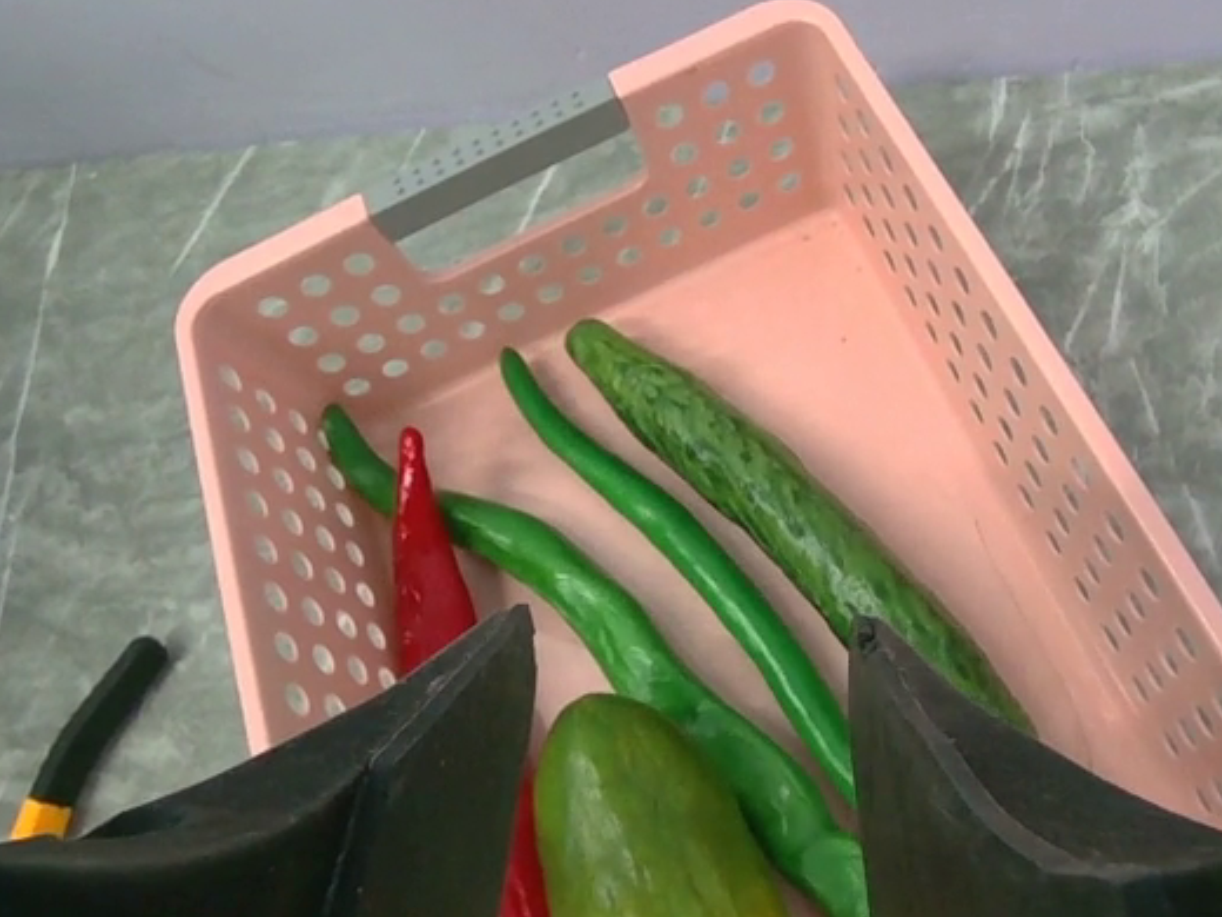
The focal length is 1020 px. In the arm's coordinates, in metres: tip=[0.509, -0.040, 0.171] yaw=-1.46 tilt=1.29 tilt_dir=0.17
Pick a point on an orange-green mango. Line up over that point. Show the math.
Orange-green mango: at (673, 901)
Going straight down, the gripper lands at: (813, 777)
Gap right in the picture: about -0.028 m
Gap up in the picture: about -0.032 m
Picture right, in the arm's axes = (cos(yaw), sin(yaw)) = (cos(-1.46), sin(-1.46)) = (0.111, -0.994)
Picture up, in the arm's axes = (-sin(yaw), cos(yaw)) = (0.994, 0.111)
Move = gap right * picture right + gap up * picture up = -0.028 * (0.111, -0.994) + (-0.032) * (0.994, 0.111) = (-0.035, 0.024) m
New position = tip + move = (0.509, -0.040) + (-0.035, 0.024) = (0.474, -0.016) m
Distance to move = sqrt((-0.035)^2 + 0.024^2) = 0.042 m
Already lined up (within 0.02 m)? 0.042 >= 0.02, so no
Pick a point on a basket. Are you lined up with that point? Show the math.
Basket: at (1098, 513)
Going straight down, the gripper lands at: (813, 777)
Gap right in the picture: about 0.074 m
Gap up in the picture: about 0.050 m
Picture right, in the arm's axes = (cos(yaw), sin(yaw)) = (cos(-1.46), sin(-1.46)) = (0.111, -0.994)
Picture up, in the arm's axes = (-sin(yaw), cos(yaw)) = (0.994, 0.111)
Move = gap right * picture right + gap up * picture up = 0.074 * (0.111, -0.994) + 0.050 * (0.994, 0.111) = (0.058, -0.068) m
New position = tip + move = (0.509, -0.040) + (0.058, -0.068) = (0.567, -0.108) m
Distance to move = sqrt(0.058^2 + (-0.068)^2) = 0.089 m
Lined up (within 0.02 m)? 0.089 >= 0.02, so no
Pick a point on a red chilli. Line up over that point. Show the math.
Red chilli: at (421, 572)
Going straight down, the gripper lands at: (813, 777)
Gap right in the picture: about -0.116 m
Gap up in the picture: about 0.063 m
Picture right, in the arm's axes = (cos(yaw), sin(yaw)) = (cos(-1.46), sin(-1.46)) = (0.111, -0.994)
Picture up, in the arm's axes = (-sin(yaw), cos(yaw)) = (0.994, 0.111)
Move = gap right * picture right + gap up * picture up = -0.116 * (0.111, -0.994) + 0.063 * (0.994, 0.111) = (0.050, 0.122) m
New position = tip + move = (0.509, -0.040) + (0.050, 0.122) = (0.559, 0.082) m
Distance to move = sqrt(0.050^2 + 0.122^2) = 0.132 m
Already lined up (within 0.02 m)? 0.132 >= 0.02, so no
